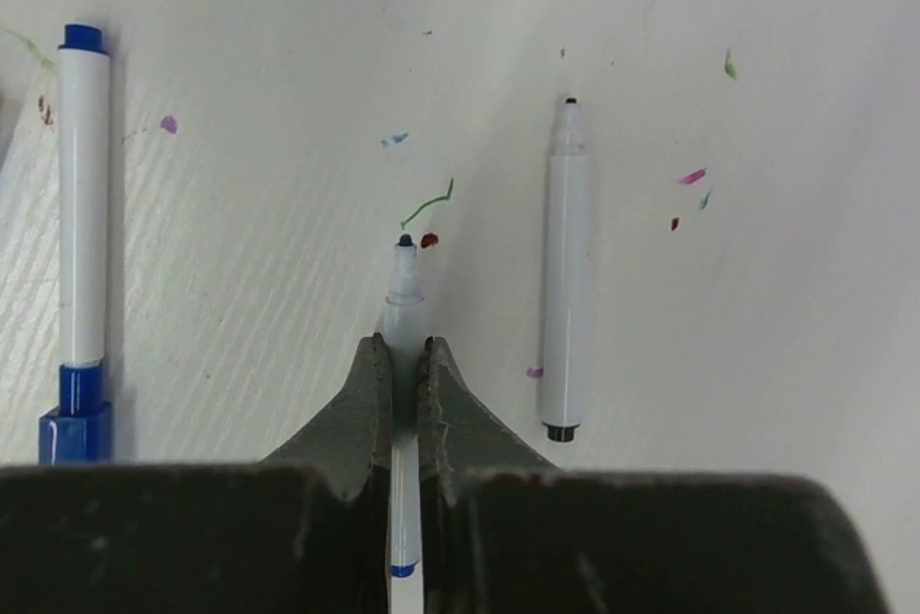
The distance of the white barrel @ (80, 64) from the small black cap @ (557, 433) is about 13.8 cm.
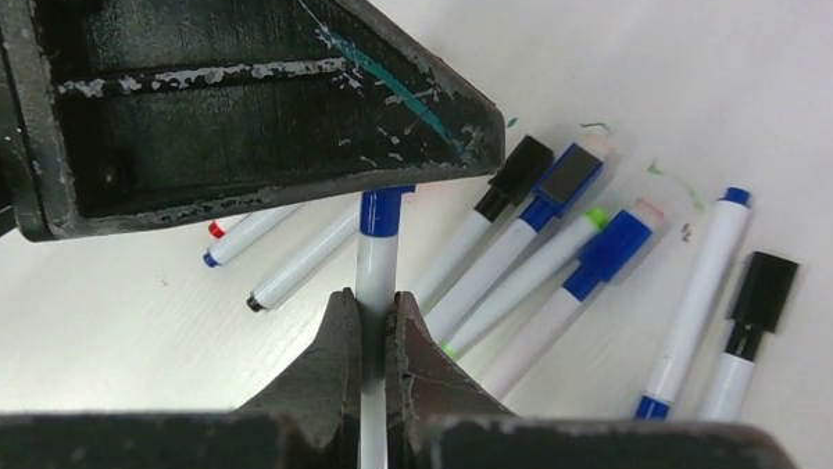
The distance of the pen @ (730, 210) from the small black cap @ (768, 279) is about 2.5 cm.
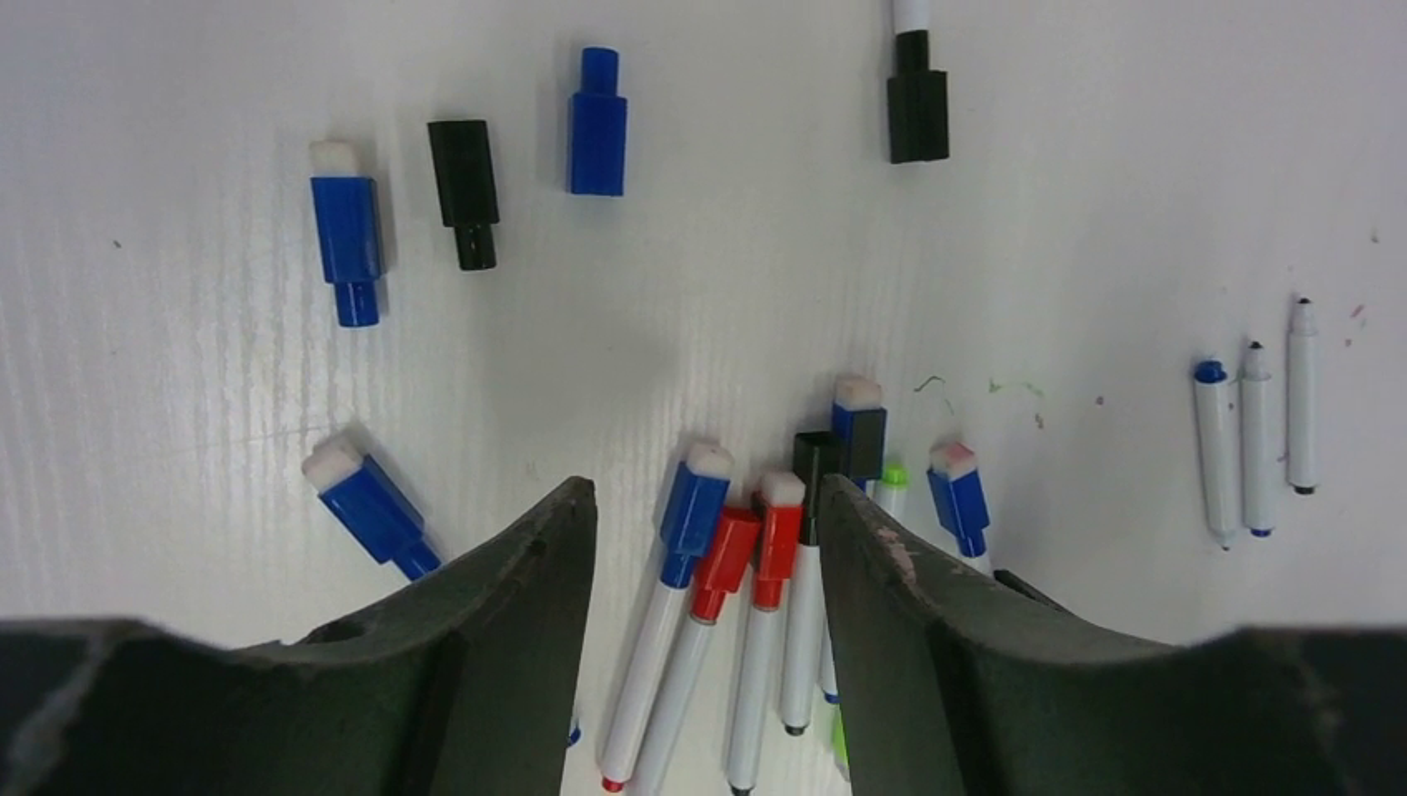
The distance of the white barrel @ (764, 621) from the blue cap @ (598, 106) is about 15.4 cm.
